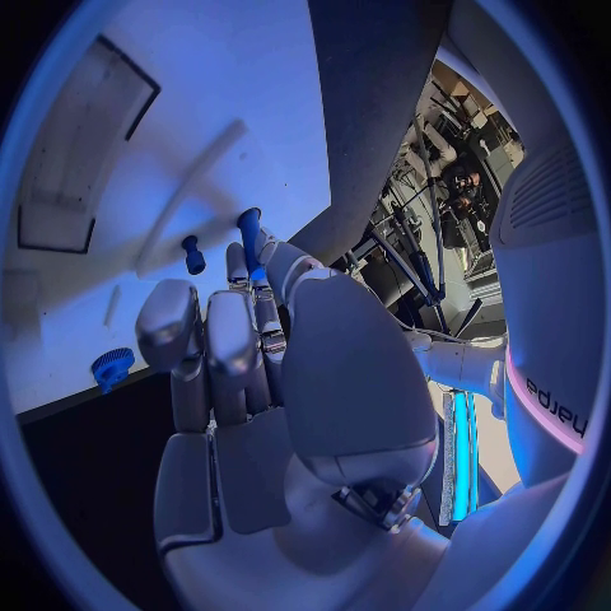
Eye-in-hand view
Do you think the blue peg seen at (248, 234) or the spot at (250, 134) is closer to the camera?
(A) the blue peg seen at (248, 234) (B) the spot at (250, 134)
B

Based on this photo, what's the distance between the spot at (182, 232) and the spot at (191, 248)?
0.5 inches.

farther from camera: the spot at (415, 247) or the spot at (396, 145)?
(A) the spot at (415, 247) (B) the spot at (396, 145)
A

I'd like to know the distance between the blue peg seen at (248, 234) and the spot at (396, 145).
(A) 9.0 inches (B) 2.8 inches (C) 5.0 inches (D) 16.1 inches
A

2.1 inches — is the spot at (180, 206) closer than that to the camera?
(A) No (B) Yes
A

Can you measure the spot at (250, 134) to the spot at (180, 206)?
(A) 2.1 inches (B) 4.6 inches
A

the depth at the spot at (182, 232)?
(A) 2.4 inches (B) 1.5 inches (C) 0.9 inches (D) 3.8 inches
D

